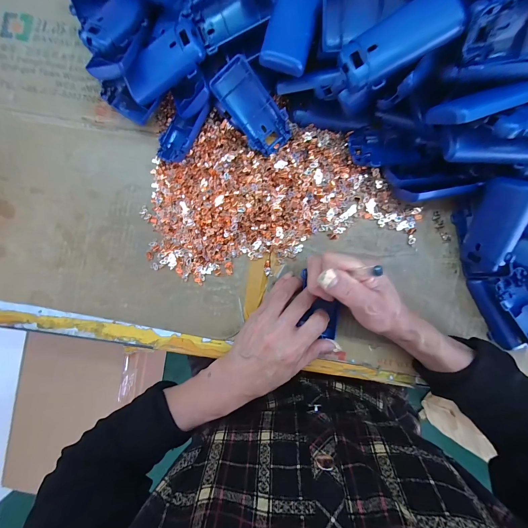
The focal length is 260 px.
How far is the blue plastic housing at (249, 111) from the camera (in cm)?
28.7
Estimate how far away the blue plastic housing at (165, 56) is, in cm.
26.8
